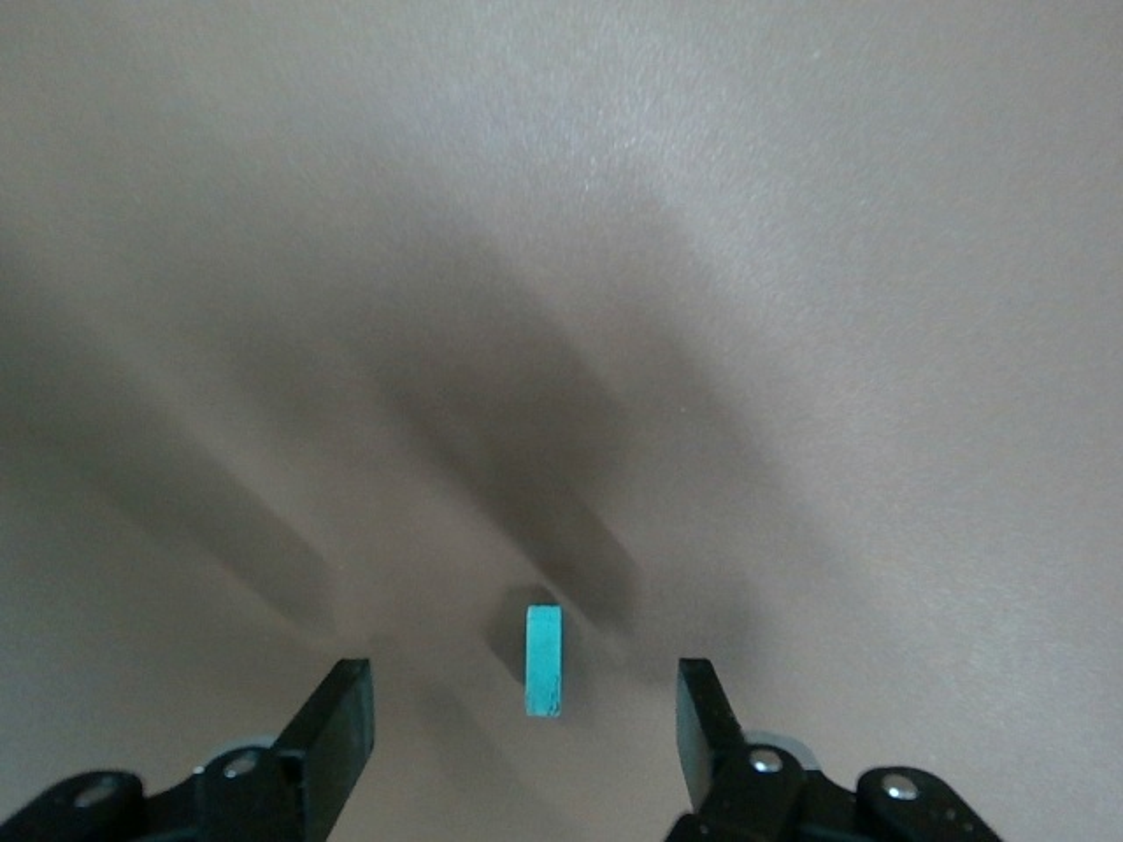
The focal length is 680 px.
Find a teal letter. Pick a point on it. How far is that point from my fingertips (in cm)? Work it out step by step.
Where the fingertips would meet: at (524, 685), depth ≈ 16.4 cm
Teal letter: at (546, 660), depth ≈ 16.0 cm
Ahead = object depth - fingertip depth = 16.0 - 16.4 = -0.4 cm
Right of the fingertips ≈ 0.6 cm
Down from the fingertips ≈ -0.8 cm
Straight-line distance = √(ahead² + right² + down²) = √((-0.4)² + 0.6² + (-0.8)²) = 1.1 cm
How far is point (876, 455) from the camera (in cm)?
15.7
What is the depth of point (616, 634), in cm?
16.9
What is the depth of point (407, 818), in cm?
18.4
